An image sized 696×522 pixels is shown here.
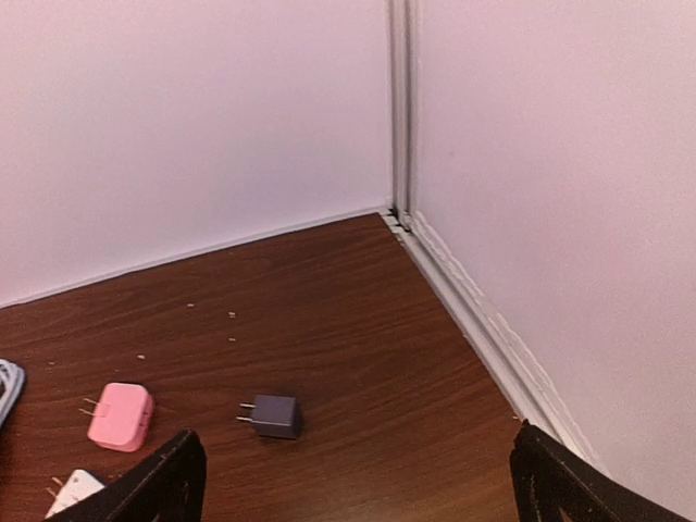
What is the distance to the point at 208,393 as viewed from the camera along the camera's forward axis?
30.9 cm

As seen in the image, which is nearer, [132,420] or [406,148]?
[132,420]

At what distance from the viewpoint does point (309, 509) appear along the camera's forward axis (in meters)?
0.226

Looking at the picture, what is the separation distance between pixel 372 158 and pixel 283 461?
0.403 metres

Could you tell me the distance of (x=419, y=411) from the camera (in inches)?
11.27

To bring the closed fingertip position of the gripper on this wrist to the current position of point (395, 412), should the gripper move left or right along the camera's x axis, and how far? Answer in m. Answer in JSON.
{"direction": "right", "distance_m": 0.033}

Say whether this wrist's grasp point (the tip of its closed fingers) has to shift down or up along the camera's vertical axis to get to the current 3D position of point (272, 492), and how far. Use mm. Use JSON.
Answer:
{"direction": "down", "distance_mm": 122}

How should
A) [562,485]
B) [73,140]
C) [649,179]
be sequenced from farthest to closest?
1. [73,140]
2. [649,179]
3. [562,485]

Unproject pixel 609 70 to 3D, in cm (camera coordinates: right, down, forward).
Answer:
(16.3, -12.0, 17.4)

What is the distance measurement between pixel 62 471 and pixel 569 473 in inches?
15.44

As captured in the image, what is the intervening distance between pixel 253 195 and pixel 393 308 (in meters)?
0.248

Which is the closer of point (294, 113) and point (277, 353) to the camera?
point (277, 353)

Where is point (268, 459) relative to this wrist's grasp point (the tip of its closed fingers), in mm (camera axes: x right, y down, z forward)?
(-70, 105, 167)

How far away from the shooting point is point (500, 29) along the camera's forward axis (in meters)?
0.260

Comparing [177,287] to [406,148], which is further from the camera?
[406,148]

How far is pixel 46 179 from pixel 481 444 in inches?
22.69

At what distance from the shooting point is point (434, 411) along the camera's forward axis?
0.933 feet

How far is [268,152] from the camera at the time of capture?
45.8 centimetres

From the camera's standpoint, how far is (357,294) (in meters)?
0.401

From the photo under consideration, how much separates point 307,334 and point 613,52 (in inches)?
13.80

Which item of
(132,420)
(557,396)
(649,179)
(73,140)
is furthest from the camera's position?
(73,140)

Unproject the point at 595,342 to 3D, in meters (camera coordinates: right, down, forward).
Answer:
(0.193, 0.066, 0.245)

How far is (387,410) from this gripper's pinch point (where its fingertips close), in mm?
212

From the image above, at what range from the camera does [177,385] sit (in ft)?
1.032

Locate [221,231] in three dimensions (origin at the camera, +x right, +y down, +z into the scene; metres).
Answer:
(-0.187, -0.039, 0.500)

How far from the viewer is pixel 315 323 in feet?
1.218

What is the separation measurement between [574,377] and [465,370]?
0.101m
